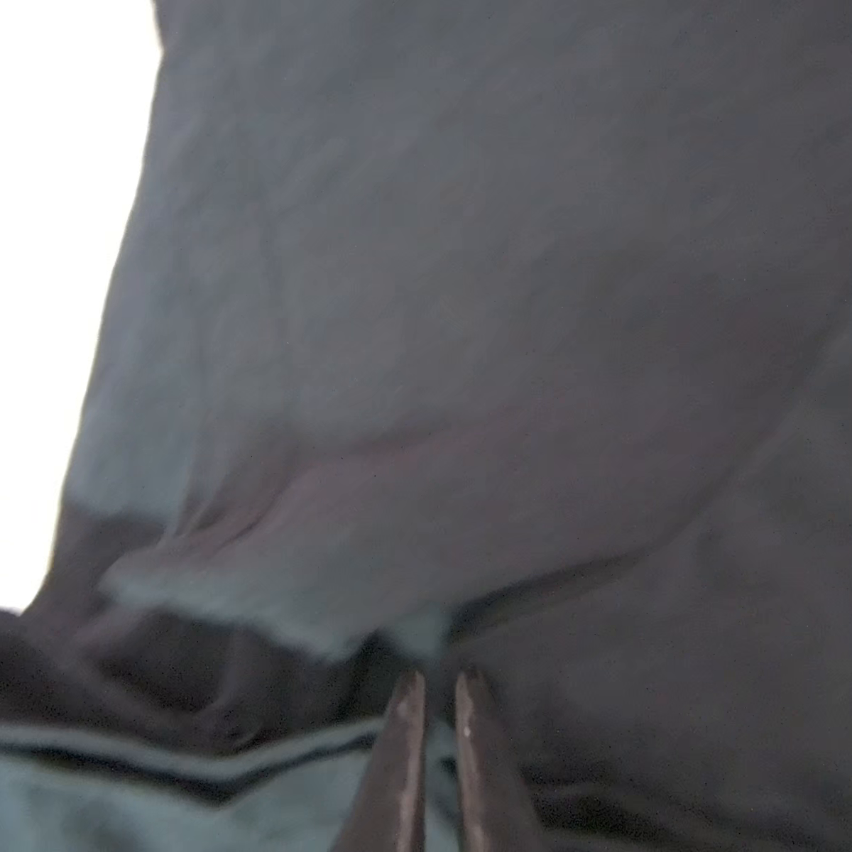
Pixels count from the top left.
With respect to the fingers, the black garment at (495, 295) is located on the right.
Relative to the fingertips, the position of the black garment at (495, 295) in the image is higher.
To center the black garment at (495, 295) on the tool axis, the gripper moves 1.5 cm right and 6.3 cm up.
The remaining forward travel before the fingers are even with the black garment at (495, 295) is 4.9 cm.
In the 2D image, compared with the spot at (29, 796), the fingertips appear higher.
